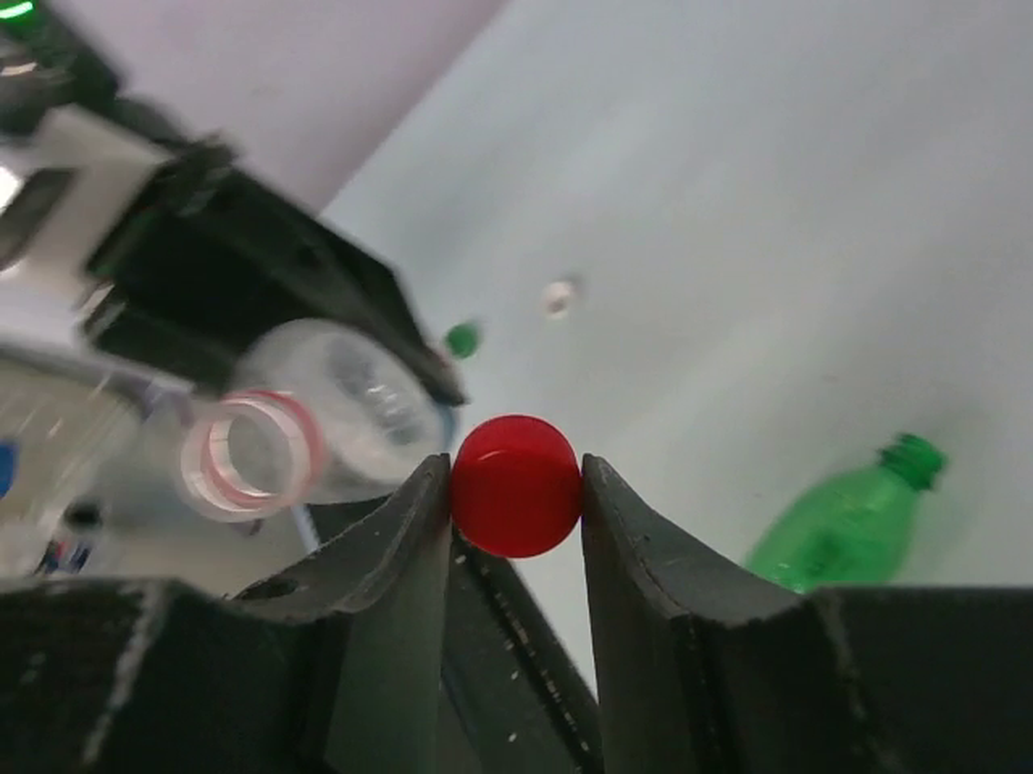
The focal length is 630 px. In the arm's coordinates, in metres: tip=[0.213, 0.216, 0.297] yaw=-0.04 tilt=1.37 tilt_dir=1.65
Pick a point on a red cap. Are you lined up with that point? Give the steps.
Red cap: at (515, 484)
Spot straight below the gripper: (518, 462)
Error right in the image ≈ 0.004 m
Error up in the image ≈ -0.009 m
Image right, in the arm's axes = (cos(yaw), sin(yaw)) = (cos(-0.04), sin(-0.04)) = (0.999, -0.040)
Image up, in the arm's axes = (-sin(yaw), cos(yaw)) = (0.040, 0.999)
Move = error right * image right + error up * image up = 0.004 * (0.999, -0.040) + (-0.009) * (0.040, 0.999) = (0.004, -0.009) m
New position = tip + move = (0.213, 0.216) + (0.004, -0.009) = (0.217, 0.207) m
Distance to move = sqrt(0.004^2 + (-0.009)^2) = 0.010 m
Lined up (within 0.02 m)? 0.010 < 0.02, so yes
